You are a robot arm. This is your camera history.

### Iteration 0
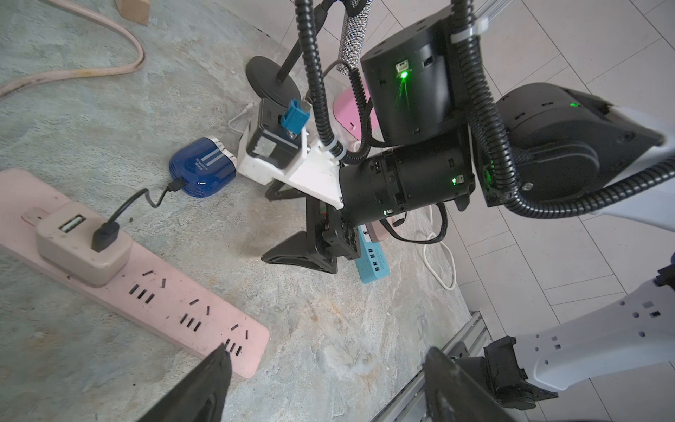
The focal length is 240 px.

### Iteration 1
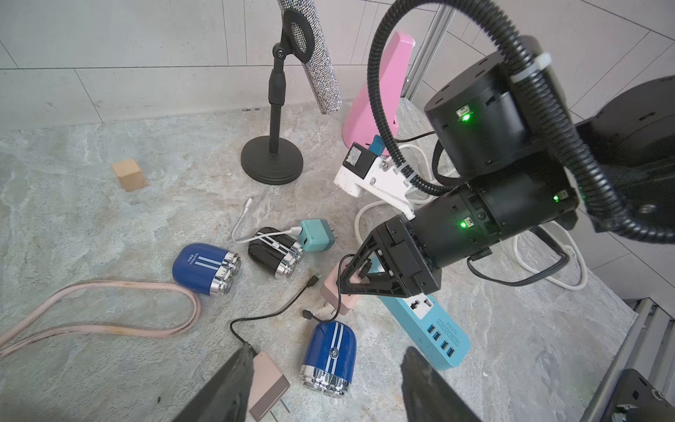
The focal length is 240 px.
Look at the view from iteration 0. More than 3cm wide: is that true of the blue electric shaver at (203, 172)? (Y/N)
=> Y
